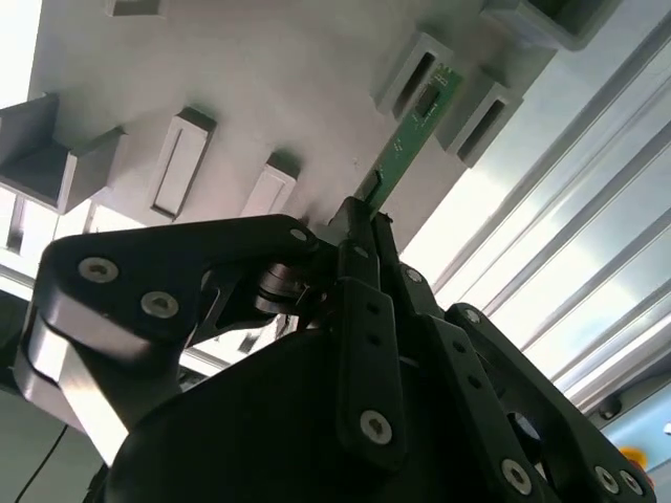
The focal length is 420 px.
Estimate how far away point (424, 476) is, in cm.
6.9
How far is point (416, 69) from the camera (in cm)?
17.2
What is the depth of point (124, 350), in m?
0.069
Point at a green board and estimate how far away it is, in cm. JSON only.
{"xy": [420, 121], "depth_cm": 16.0}
